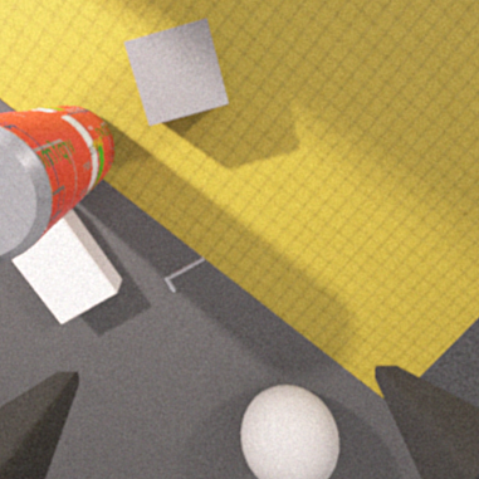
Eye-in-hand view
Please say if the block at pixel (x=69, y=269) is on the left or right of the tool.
Left.
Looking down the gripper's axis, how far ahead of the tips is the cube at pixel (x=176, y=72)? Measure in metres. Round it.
The cube at pixel (x=176, y=72): 0.12 metres.
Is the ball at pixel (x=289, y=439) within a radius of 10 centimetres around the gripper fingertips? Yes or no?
No.
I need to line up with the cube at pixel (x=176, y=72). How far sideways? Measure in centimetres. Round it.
Best guess: 2 centimetres left.
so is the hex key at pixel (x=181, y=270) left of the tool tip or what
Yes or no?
Yes.
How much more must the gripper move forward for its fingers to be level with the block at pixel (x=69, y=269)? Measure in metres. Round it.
0.14 metres.
